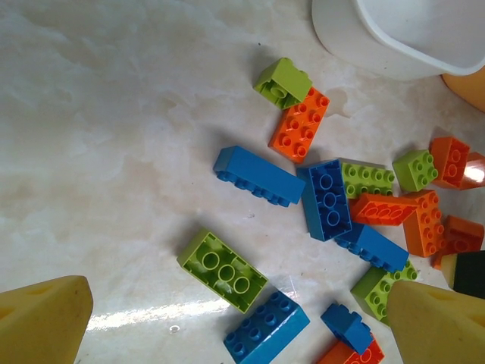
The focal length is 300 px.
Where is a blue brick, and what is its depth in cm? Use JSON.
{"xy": [263, 334], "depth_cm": 22.6}
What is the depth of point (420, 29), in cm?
30.5
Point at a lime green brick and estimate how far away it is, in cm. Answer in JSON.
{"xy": [414, 170], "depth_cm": 28.8}
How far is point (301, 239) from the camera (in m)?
0.27
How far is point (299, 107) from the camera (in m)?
0.24
